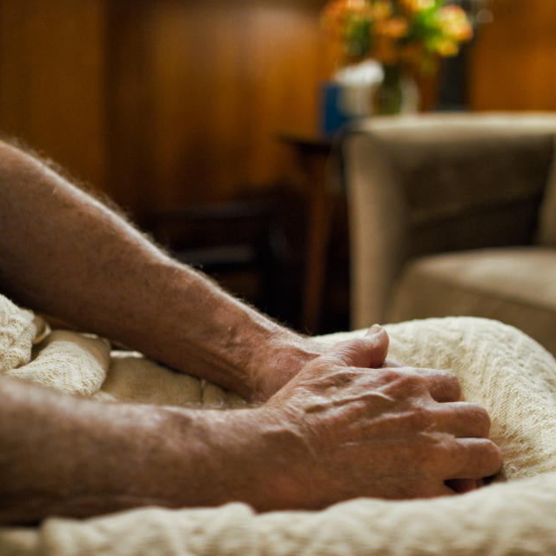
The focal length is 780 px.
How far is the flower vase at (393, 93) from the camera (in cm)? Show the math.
Opposite edges: (396, 65), (396, 115)
Actual size ≈ 16.4 cm
Size in pixels = 115 - 65 = 50 px
Depth = focal length * actual size / size in pixels = 780 * 16.4 / 50 = 255.8 cm
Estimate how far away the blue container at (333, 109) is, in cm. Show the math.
Opposite edges: (331, 81), (331, 138)
Actual size ≈ 19.4 cm
Size in pixels = 138 - 81 = 57 px
Depth = focal length * actual size / size in pixels = 780 * 19.4 / 57 = 265.5 cm
